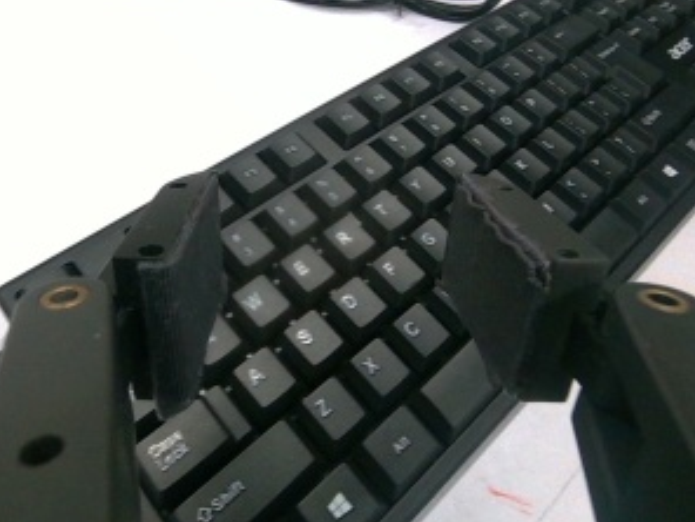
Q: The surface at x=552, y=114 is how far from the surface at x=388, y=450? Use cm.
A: 16.0 cm
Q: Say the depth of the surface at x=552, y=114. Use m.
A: 0.224 m
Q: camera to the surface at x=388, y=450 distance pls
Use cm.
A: 14.1 cm
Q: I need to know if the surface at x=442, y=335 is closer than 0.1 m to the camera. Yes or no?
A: No
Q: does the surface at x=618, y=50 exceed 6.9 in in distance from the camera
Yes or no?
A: Yes
